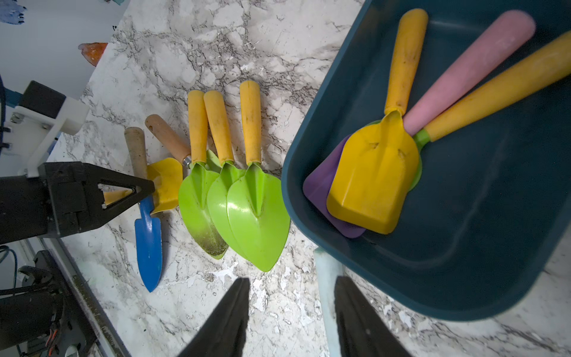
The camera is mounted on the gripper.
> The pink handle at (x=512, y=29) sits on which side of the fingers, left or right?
The pink handle at (x=512, y=29)? right.
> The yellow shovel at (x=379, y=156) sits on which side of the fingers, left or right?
The yellow shovel at (x=379, y=156)? right.
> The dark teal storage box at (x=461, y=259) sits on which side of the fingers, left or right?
The dark teal storage box at (x=461, y=259)? right.
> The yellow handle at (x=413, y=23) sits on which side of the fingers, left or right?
The yellow handle at (x=413, y=23)? right.
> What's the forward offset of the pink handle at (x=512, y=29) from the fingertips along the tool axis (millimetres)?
Around 105 millimetres forward.
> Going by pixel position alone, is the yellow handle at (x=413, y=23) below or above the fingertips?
The yellow handle at (x=413, y=23) appears above the fingertips in the photo.
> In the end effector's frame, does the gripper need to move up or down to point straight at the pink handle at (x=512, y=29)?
For pointing at the pink handle at (x=512, y=29), the required vertical shift in the gripper frame is up.
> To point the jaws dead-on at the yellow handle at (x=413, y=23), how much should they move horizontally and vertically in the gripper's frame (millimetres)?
To line the gripper up with the yellow handle at (x=413, y=23) in its own frame, it should move 115 millimetres right and 124 millimetres up.
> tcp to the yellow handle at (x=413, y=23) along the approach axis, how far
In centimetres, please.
16.1 centimetres in the pointing direction.
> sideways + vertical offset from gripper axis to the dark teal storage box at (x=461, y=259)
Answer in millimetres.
It's 139 millimetres right and 39 millimetres down in the gripper's frame.
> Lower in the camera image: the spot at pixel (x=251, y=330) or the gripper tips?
In the camera image, the spot at pixel (x=251, y=330) appears lower than the gripper tips.
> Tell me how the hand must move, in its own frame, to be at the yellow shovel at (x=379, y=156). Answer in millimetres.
The fingertips will meet the yellow shovel at (x=379, y=156) after a gripper-frame move of 77 millimetres right, 27 millimetres up and 96 millimetres forward.
